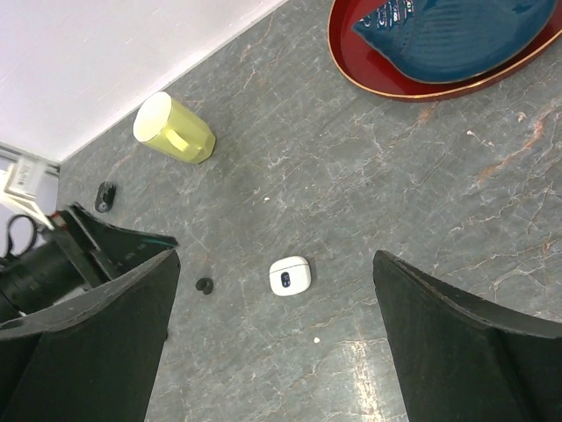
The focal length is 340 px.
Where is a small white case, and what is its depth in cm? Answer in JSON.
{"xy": [290, 272], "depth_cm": 41.4}
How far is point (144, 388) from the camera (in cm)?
11.2
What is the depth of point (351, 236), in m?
0.41
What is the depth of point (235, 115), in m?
0.58
